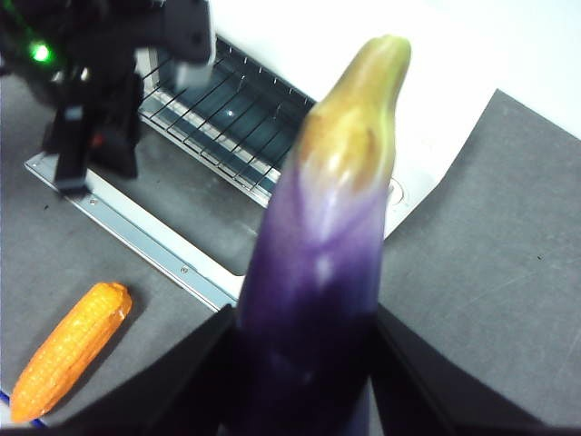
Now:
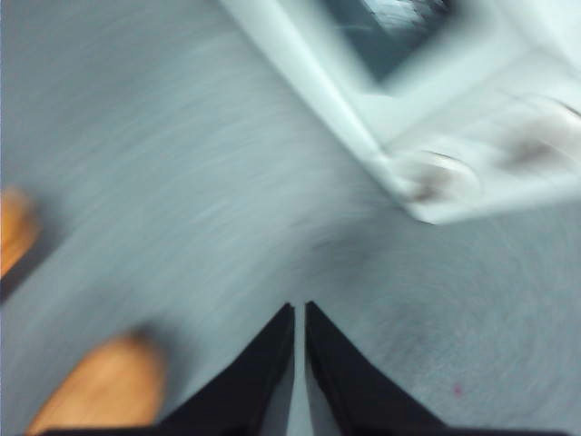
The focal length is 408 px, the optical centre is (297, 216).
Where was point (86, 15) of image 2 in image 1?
[164, 166]
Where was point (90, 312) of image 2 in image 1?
[177, 329]
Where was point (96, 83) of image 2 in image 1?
[172, 201]
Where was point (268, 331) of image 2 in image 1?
on the gripper
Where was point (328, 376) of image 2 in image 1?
on the gripper
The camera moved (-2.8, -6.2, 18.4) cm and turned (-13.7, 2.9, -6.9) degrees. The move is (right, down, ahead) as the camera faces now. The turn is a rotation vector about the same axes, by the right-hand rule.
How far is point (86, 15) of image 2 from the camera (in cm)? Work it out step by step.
Same point in image 1: (164, 166)
Lens distortion: small
Without the rotation = (164, 166) rotated by (13.7, -2.9, 6.9) degrees = (145, 41)
Disparity in x = 145 - 86 = 59 px
Pixels from centre = 145 - 297 = -152 px
Depth = (focal length * move right - pixels from centre * move ahead) / disparity = (408 * (-2.8) - (-152) * 18.4) / 59 = (-1142.4 - (-2796.8)) / 59 = 1654.4 / 59 = 28.0 cm
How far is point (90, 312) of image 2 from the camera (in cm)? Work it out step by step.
Same point in image 1: (177, 329)
Lens distortion: small
Without the rotation = (177, 329) rotated by (13.7, -2.9, 6.9) degrees = (152, 214)
Disparity in y = 214 - 312 = -98 px
Pixels from centre = 214 - 216 = -2 px
Depth = (focal length * move down - pixels from centre * move ahead) / disparity = (408 * (-6.2) - (-2) * 18.4) / (-98) = (-2529.6 - (-36.8)) / (-98) = -2492.8 / (-98) = 25.4 cm
